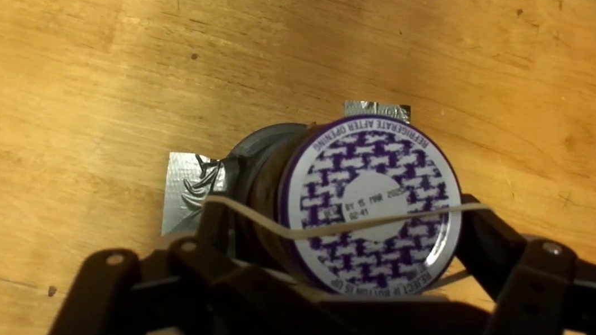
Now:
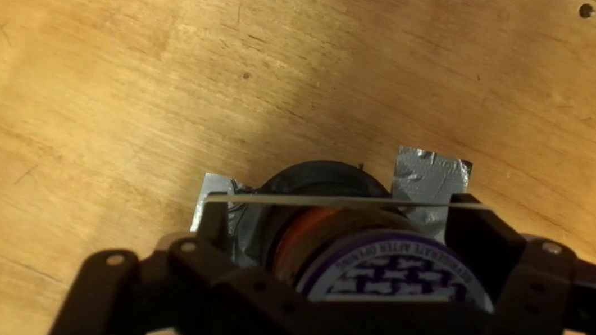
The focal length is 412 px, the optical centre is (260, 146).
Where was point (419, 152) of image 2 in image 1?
[363, 103]
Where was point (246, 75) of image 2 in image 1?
[194, 56]
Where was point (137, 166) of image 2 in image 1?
[100, 156]
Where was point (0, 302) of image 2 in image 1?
out of view
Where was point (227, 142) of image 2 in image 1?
[186, 120]
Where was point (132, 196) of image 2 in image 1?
[100, 187]
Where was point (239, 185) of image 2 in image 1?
[204, 160]
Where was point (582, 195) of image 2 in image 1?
[506, 121]
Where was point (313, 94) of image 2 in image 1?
[258, 65]
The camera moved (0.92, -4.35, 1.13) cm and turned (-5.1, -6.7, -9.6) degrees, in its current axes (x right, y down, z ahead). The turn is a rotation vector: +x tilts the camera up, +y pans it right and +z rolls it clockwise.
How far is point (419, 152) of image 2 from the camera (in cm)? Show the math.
Match in image 1: (363, 103)
Lens distortion: small
With the camera's turn undone = (363, 103) rotated by (5.1, 6.7, 9.6) degrees = (427, 86)
Parallax in y = 86 − 152 = -66 px
Pixels from centre = 86 − 146 = -60 px
Depth = (focal length × move down − pixels from centre × move ahead) / parallax = (412 × (-4.35) − (-60) × 1.13) / (-66) = (-1792.2 − (-67.8)) / (-66) = -1724.4 / (-66) = 26.1 cm
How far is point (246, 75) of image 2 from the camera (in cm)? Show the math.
Match in image 1: (194, 56)
Lens distortion: small
With the camera's turn undone = (194, 56) rotated by (5.1, 6.7, 9.6) degrees = (261, 12)
Parallax in y = 12 − 75 = -63 px
Pixels from centre = 12 − 146 = -134 px
Depth = (focal length × move down − pixels from centre × move ahead) / parallax = (412 × (-4.35) − (-134) × 1.13) / (-63) = (-1792.2 − (-151.42)) / (-63) = -1640.78 / (-63) = 26.0 cm
